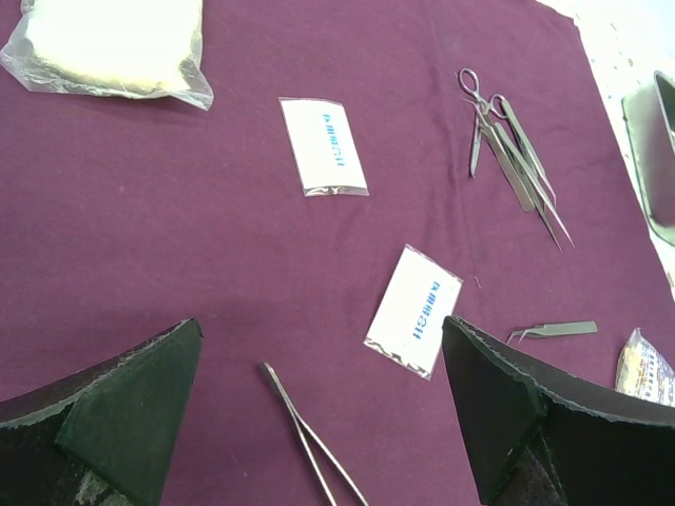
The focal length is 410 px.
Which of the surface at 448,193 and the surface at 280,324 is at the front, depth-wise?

the surface at 280,324

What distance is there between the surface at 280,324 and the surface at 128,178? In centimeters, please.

~10.5 centimetres

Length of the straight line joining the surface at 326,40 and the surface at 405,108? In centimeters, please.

~7.8 centimetres

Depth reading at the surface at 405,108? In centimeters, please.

~32.4 centimetres

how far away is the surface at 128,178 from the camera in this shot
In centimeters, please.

~20.3 centimetres

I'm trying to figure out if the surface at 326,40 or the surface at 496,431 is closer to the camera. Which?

the surface at 496,431

